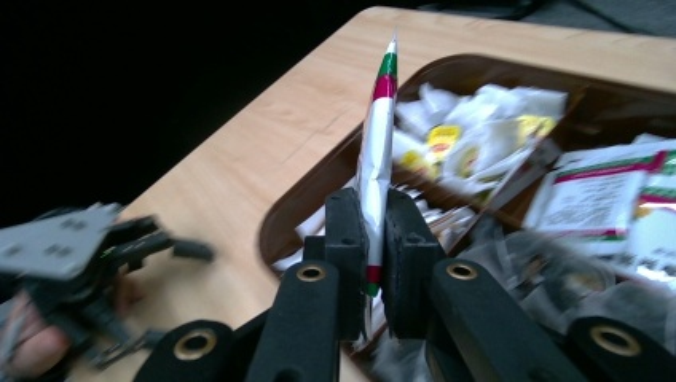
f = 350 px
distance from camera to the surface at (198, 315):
12.5 in
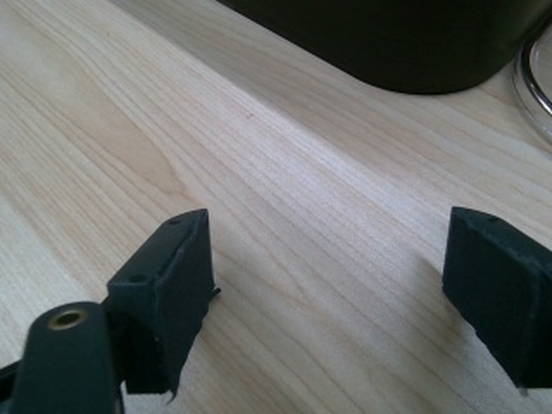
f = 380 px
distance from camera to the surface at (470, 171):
4.8 in
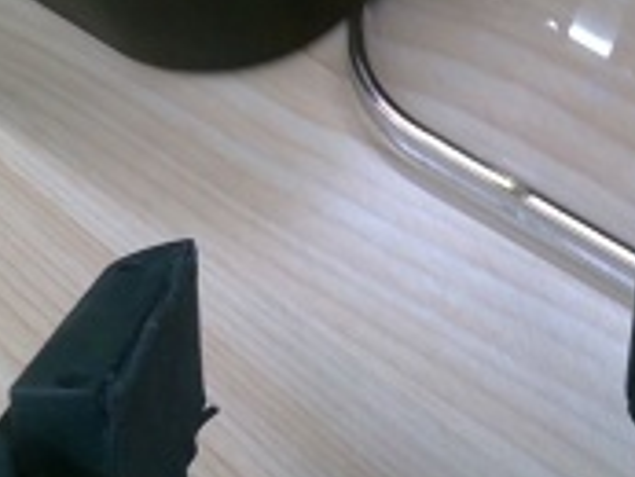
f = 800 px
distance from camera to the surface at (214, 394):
6.3 in
